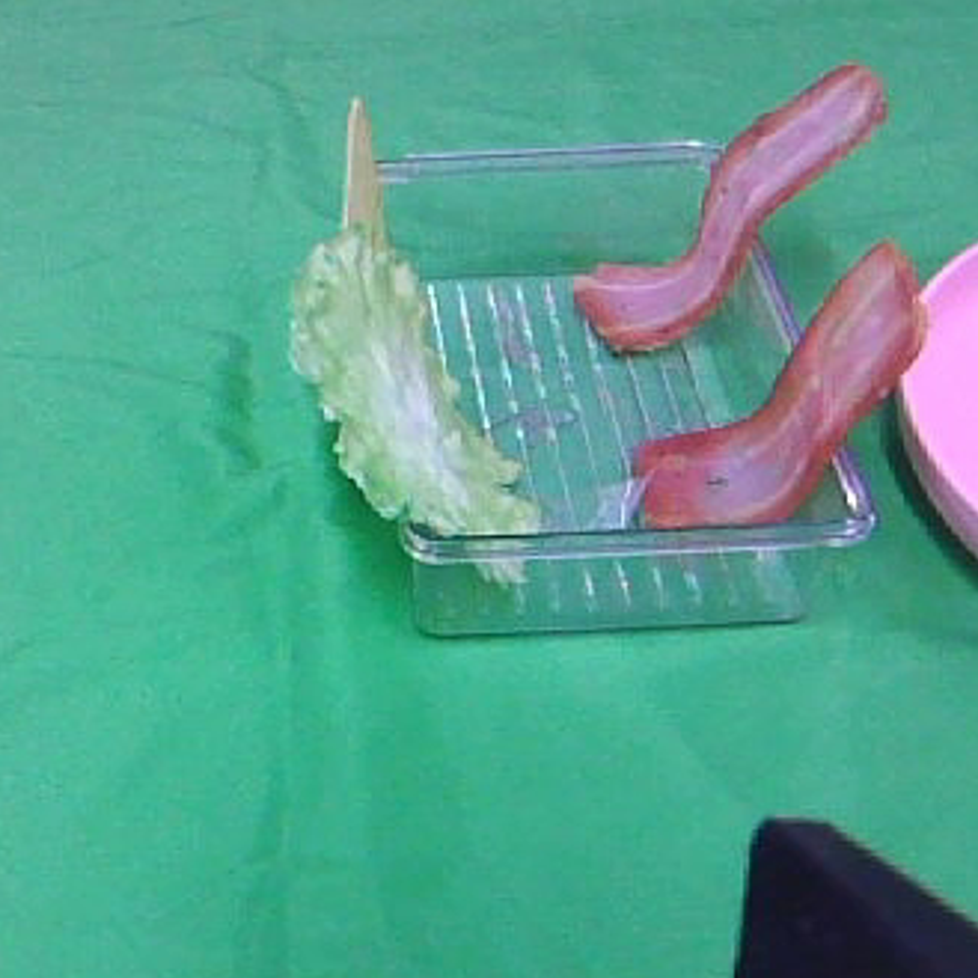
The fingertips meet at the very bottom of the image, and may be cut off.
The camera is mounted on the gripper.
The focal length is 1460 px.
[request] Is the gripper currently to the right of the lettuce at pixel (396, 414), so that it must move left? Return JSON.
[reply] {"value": false}
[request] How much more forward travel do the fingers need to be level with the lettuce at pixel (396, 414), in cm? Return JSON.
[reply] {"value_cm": 31.4}
